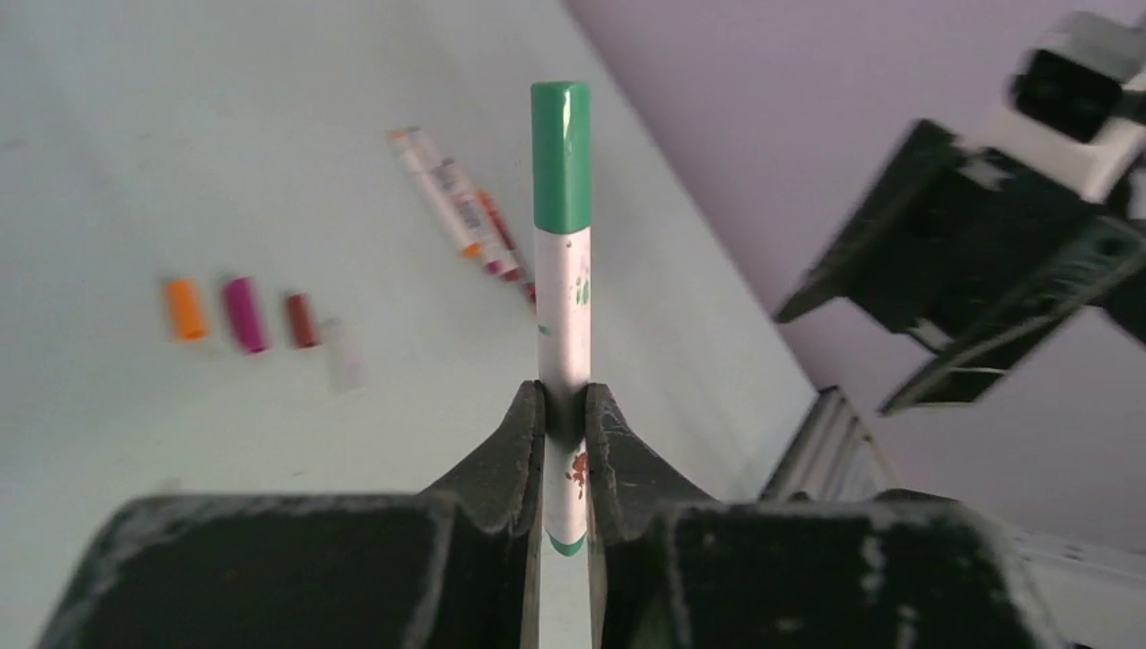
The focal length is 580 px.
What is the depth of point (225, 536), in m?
0.03
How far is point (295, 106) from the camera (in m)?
0.40
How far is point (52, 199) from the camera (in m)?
0.28
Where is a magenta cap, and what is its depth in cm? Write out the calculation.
Pixel: (241, 300)
Edge pixels: (235, 279), (254, 352)
Size in pixels = √((254 - 235)² + (352 - 279)²) = 75 px
Physical size ≈ 4.2 cm
Depth = focal length · physical size / size in pixels = 580 · 4.2 / 75 = 32.5 cm
